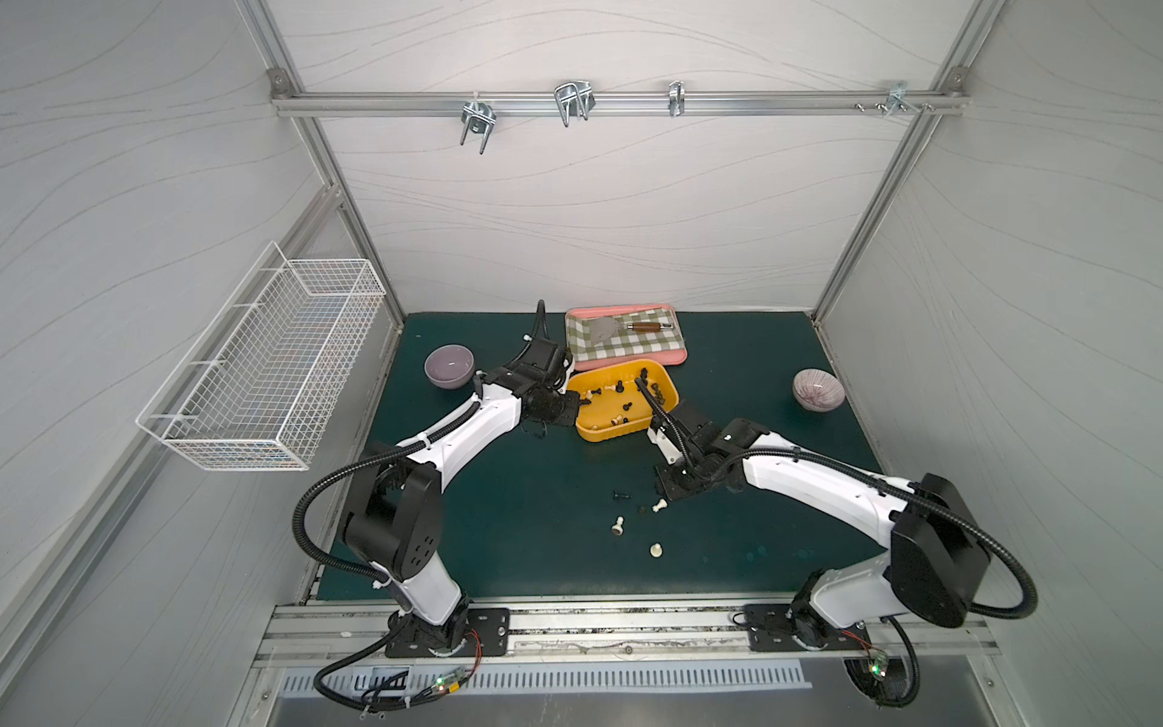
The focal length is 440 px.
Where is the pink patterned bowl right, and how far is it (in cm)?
(815, 389), 106.0 cm
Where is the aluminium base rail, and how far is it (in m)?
(295, 635), 0.761 m
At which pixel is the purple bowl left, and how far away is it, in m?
(450, 366), 1.078 m
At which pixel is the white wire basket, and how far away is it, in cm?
(260, 384), 69.6 cm
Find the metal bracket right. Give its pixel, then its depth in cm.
(897, 98), 77.8 cm
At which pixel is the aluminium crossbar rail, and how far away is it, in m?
(285, 103), 0.781 m
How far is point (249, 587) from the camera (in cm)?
71.6
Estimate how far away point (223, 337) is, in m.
0.650
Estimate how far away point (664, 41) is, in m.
0.768
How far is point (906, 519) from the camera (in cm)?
44.0
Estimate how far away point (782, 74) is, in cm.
80.9
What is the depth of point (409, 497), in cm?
45.5
